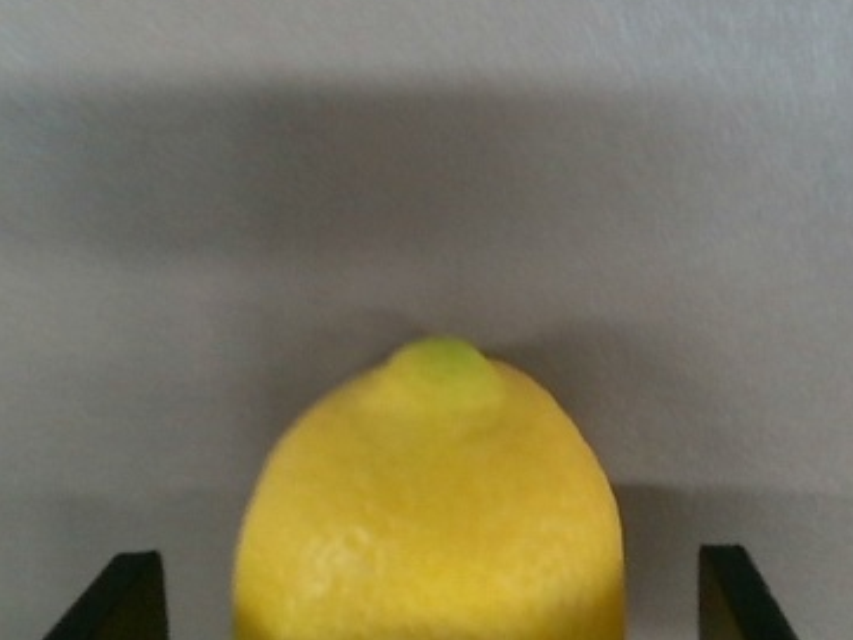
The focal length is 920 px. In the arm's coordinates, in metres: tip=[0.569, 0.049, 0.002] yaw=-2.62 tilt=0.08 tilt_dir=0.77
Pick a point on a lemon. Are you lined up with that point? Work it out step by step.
Lemon: pixel (431, 549)
Spot straight below the gripper: (432, 565)
Offset right in the picture ≈ 0.005 m
Offset up in the picture ≈ 0.023 m
Picture right, in the arm's axes = (cos(yaw), sin(yaw)) = (cos(-2.62), sin(-2.62)) = (-0.867, -0.498)
Picture up, in the arm's axes = (-sin(yaw), cos(yaw)) = (0.498, -0.867)
Move = offset right × picture right + offset up × picture up = 0.005 × (-0.867, -0.498) + 0.023 × (0.498, -0.867) = (0.007, -0.022) m
Goal = tip + move = (0.569, 0.049) + (0.007, -0.022) = (0.576, 0.027) m
Length of the move = √(0.007² + (-0.022)²) = 0.023 m
Lined up (within 0.02 m)? 0.023 ≥ 0.02, so no
